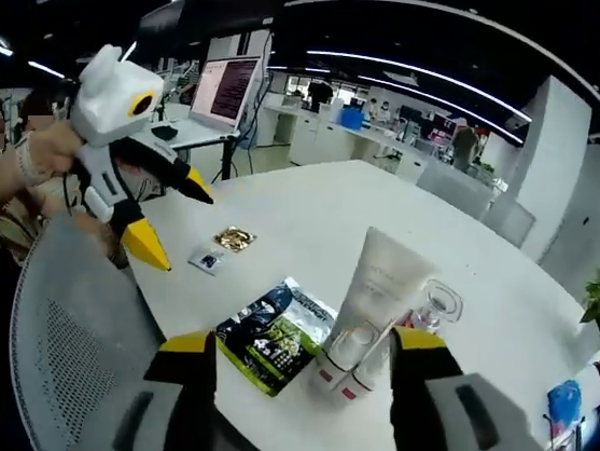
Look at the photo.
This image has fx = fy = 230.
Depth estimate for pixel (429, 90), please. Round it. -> 4.1 metres
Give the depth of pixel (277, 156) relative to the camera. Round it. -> 3.4 metres
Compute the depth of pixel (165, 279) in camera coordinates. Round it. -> 0.3 metres
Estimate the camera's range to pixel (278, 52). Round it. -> 4.5 metres
